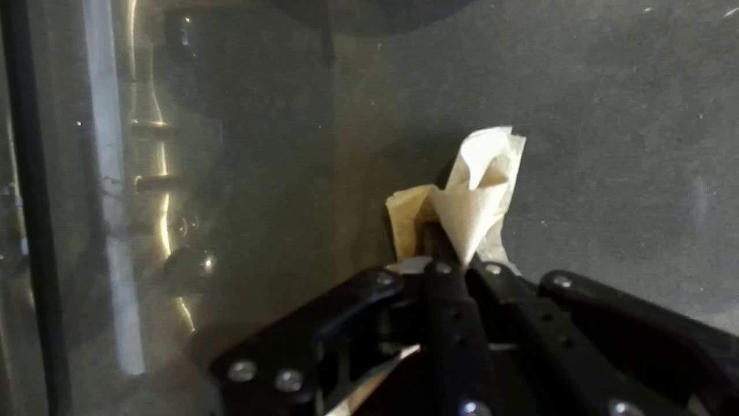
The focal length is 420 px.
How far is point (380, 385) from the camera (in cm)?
8.6
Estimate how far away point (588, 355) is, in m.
0.084
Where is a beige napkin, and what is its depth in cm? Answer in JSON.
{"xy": [468, 207], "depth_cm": 13.7}
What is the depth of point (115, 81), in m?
0.201
